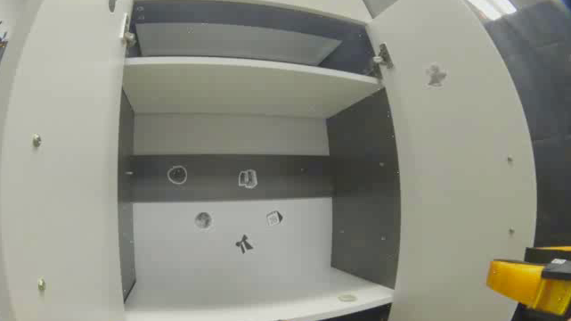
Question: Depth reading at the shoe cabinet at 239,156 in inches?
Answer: 27.1 inches

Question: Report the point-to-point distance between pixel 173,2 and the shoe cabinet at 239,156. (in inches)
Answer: 17.7 inches

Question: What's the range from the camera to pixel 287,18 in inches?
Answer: 25.5 inches

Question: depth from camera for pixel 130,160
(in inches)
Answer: 22.2 inches

